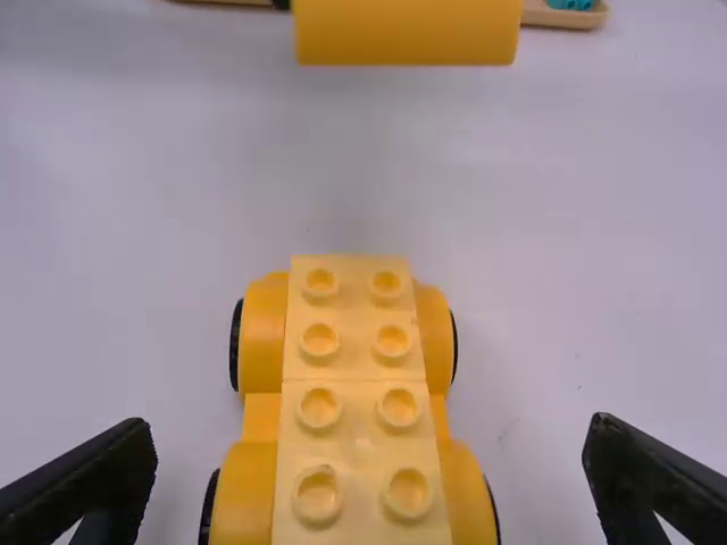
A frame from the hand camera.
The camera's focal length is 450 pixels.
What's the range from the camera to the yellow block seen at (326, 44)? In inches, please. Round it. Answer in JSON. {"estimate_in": 3}
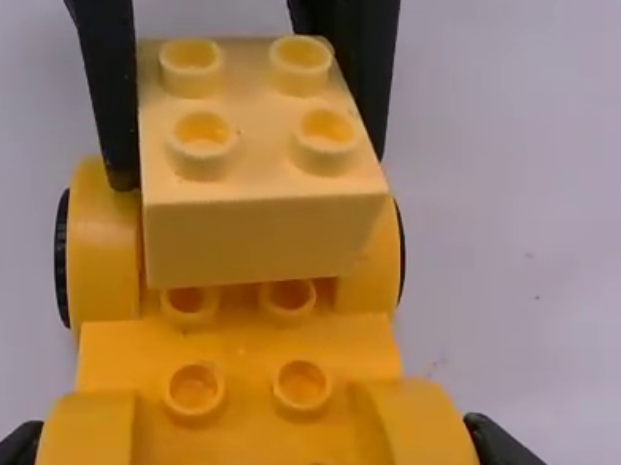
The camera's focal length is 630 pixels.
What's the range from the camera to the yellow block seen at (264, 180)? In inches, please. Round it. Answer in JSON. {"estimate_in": 3}
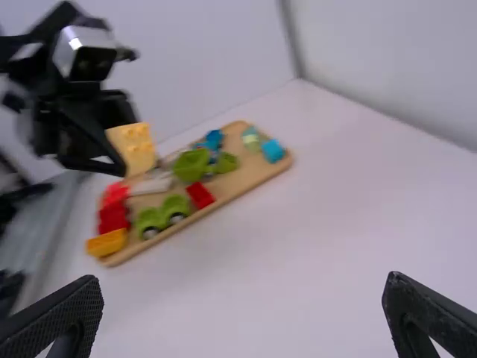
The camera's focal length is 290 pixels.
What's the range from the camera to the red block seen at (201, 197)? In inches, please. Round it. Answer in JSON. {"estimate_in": 19}
